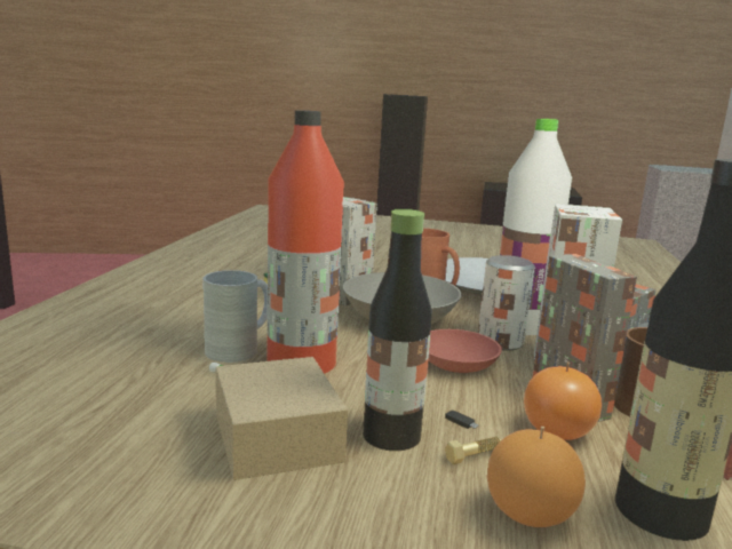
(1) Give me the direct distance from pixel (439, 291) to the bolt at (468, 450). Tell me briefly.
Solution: A string stretched from pixel (439, 291) to the bolt at (468, 450) would measure 0.427 m.
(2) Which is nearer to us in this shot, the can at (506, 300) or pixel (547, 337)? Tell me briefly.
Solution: Out of the can at (506, 300) and pixel (547, 337), closest to the camera is pixel (547, 337).
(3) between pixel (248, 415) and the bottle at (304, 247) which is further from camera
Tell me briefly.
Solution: Of the two, pixel (248, 415) and the bottle at (304, 247), the farther is the bottle at (304, 247).
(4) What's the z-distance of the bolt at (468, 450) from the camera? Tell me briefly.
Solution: The bolt at (468, 450) appears at a camera distance of 0.594 m.
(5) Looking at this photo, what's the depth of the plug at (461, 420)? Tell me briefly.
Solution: Along the camera's viewing axis, the plug at (461, 420) is 0.660 m out.
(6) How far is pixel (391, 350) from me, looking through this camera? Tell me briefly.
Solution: The estimated depth of pixel (391, 350) from the camera is 0.579 m.
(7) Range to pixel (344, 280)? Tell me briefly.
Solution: Pixel (344, 280) sits 0.999 m from the camera.
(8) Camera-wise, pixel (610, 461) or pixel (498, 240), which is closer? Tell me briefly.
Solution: Pixel (610, 461) and pixel (498, 240) differ in depth, and the closer of them is pixel (610, 461).
